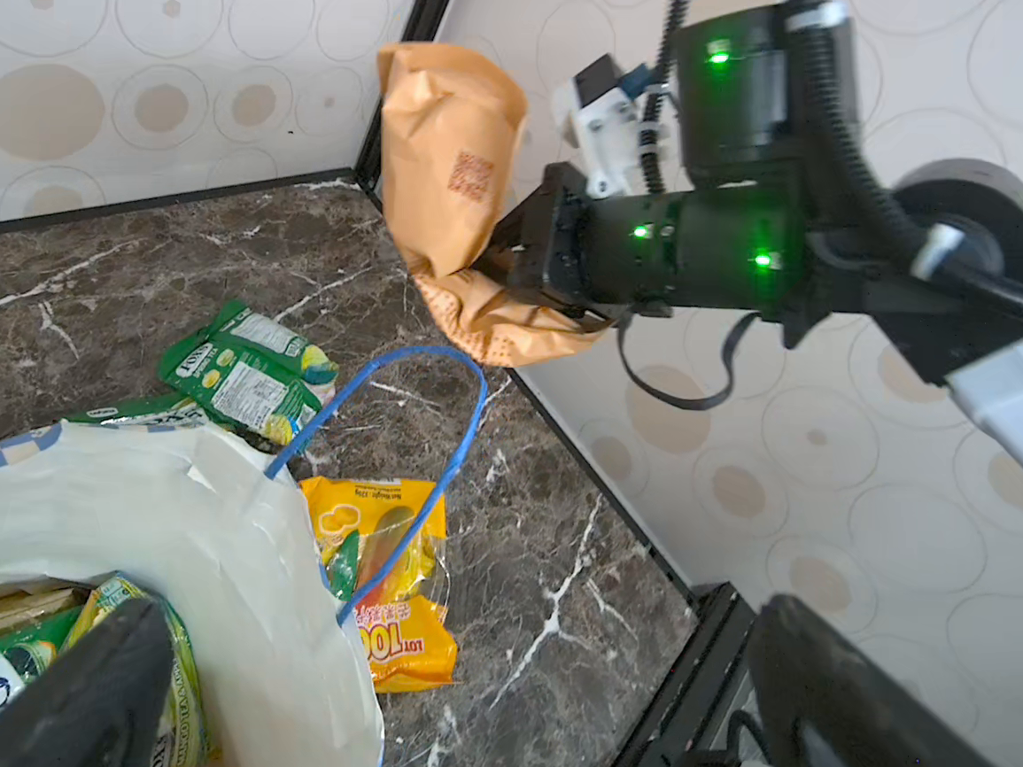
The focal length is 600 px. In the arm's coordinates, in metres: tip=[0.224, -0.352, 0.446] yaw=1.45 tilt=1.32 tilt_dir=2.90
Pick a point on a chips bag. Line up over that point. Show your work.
Chips bag: at (360, 512)
Spot straight below the gripper: below the picture
Offset right in the picture ≈ 0.083 m
Offset up in the picture ≈ 0.217 m
Picture right, in the arm's axes = (cos(yaw), sin(yaw)) = (cos(1.45), sin(1.45)) = (0.121, 0.993)
Picture up, in the arm's axes = (-sin(yaw), cos(yaw)) = (-0.993, 0.121)
Move = offset right × picture right + offset up × picture up = 0.083 × (0.121, 0.993) + 0.217 × (-0.993, 0.121) = (-0.205, 0.109) m
Goal = tip + move = (0.224, -0.352) + (-0.205, 0.109) = (0.019, -0.243) m
Distance to move = √((-0.205)² + 0.109²) = 0.232 m
Lined up to begin with (within 0.02 m)? 0.232 ≥ 0.02, so no
